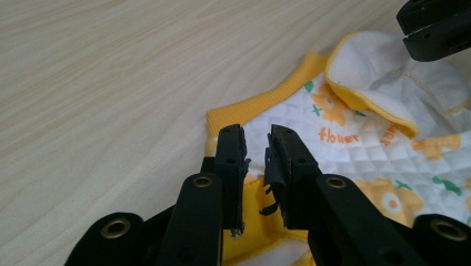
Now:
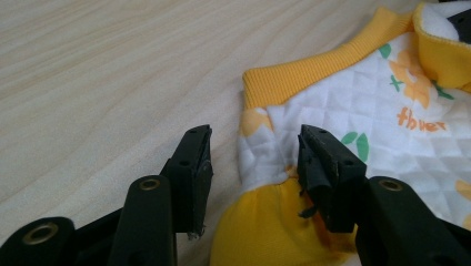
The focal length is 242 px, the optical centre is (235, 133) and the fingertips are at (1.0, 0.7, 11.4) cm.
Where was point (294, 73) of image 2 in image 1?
[244, 109]
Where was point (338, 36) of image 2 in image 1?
[282, 74]
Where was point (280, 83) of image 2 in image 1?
[233, 117]
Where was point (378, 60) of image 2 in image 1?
[303, 94]
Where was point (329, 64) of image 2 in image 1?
[269, 100]
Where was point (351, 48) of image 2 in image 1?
[286, 86]
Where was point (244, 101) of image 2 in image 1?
[208, 134]
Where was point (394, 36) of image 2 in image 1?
[316, 74]
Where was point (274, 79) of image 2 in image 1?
[229, 115]
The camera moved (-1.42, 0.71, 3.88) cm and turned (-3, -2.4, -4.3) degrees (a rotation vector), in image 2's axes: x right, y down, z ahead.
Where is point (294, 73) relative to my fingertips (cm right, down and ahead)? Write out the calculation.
Same point in image 1: (244, 109)
Lens distortion: small
Corrected for the turn = (244, 109) rotated by (3, 2.4, 4.3) degrees = (257, 97)
Parallax in x = 257 - 294 = -37 px
Pixels from centre = 257 - 235 = 22 px
Depth = (focal length * move right - pixels from centre * move ahead) / parallax = (242 * (-1.42) - 22 * 3.88) / (-37) = (-343.64 - 85.36) / (-37) = -429 / (-37) = 11.6 cm
Right of the camera = (x - centre x) * depth / focal length = (294 - 235) * 11.6 / 242 = 2.8 cm
Down from the camera = (y - centre y) * depth / focal length = (73 - 133) * 11.6 / 242 = -2.9 cm
From the fingertips = (right, down, depth) - fingertips = (2.8, -2.9, 11.6) - (1.0, 0.7, 11.4) = (1.8, -3.6, 0.2) cm
Between the fingers? no
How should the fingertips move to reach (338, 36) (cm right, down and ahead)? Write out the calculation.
Same point in image 1: (282, 74)
Lens distortion: small
Corrected for the turn = (282, 74) rotated by (3, 2.4, 4.3) degrees = (298, 64)
Parallax in x = 298 - 338 = -40 px
Pixels from centre = 298 - 235 = 63 px
Depth = (focal length * move right - pixels from centre * move ahead) / parallax = (242 * (-1.42) - 63 * 3.88) / (-40) = (-343.64 - 244.44) / (-40) = -588.08 / (-40) = 14.7 cm
Right of the camera = (x - centre x) * depth / focal length = (338 - 235) * 14.7 / 242 = 6.3 cm
Down from the camera = (y - centre y) * depth / focal length = (36 - 133) * 14.7 / 242 = -5.9 cm
From the fingertips = (right, down, depth) - fingertips = (6.3, -5.9, 14.7) - (1.0, 0.7, 11.4) = (5.3, -6.6, 3.3) cm
Between the fingers? no
